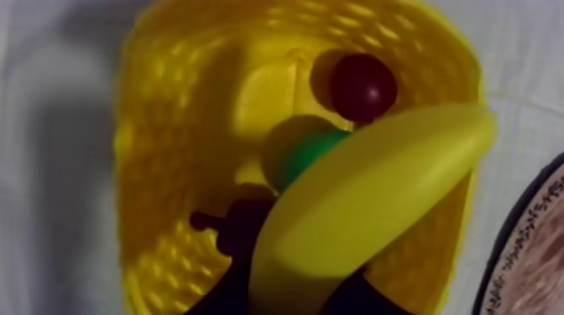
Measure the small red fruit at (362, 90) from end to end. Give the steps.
Actual size ~ 4.4 cm
Opposite edges: (336, 64), (385, 112)
Apparent size = sqrt((385 - 336)**2 + (112 - 64)**2) = 69 px
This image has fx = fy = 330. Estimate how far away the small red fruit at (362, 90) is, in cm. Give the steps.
Distance = focal length * actual size / apparent size = 330 * 4.4 / 69 = 21.0 cm
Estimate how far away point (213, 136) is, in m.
0.227
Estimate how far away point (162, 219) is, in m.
0.194
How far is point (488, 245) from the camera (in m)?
0.275
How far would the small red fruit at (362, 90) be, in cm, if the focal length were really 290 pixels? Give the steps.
Distance = focal length * actual size / apparent size = 290 * 4.4 / 69 = 18.5 cm
